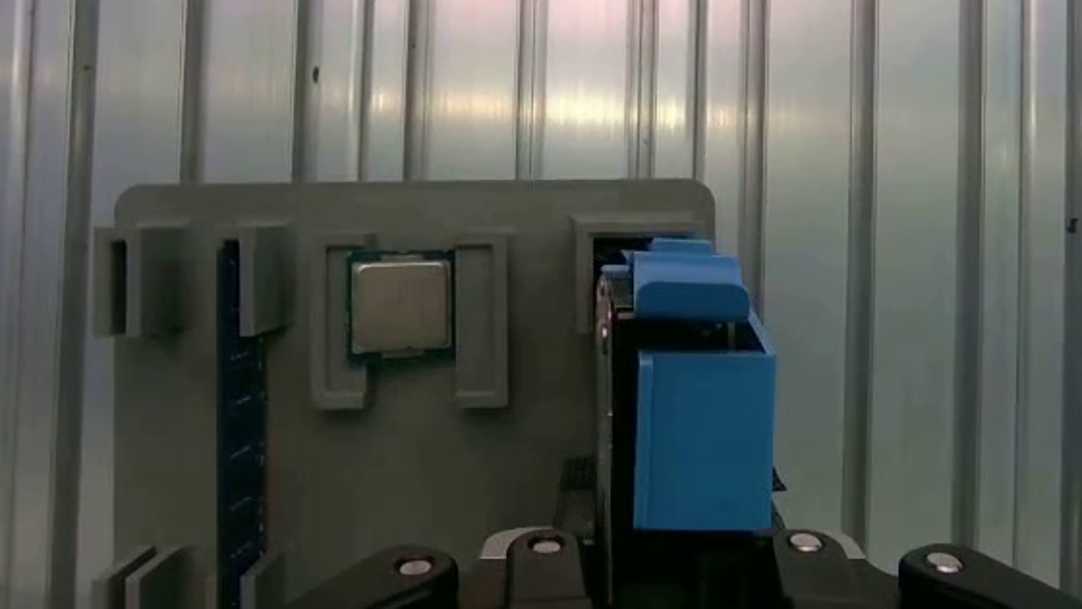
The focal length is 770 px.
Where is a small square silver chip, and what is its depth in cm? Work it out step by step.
Location: (400, 292)
Edges: (400, 256), (400, 356)
Span in pixels = 356 - 256 = 100 px
Actual span ≈ 3.3 cm
Distance = focal length · actual span / span in pixels = 770 · 3.3 / 100 = 25.4 cm
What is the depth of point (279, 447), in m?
0.261
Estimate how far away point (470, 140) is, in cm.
27.4
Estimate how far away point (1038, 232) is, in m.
0.279
